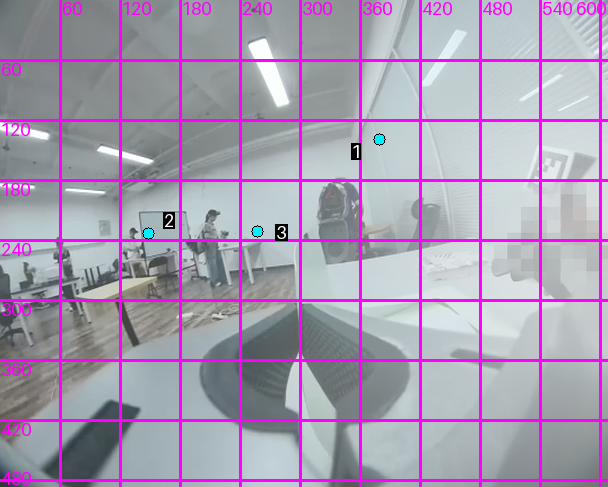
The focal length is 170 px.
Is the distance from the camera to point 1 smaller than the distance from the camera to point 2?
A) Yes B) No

A)

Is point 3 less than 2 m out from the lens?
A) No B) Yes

A)

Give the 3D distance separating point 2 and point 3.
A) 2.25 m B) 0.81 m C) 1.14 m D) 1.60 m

A)

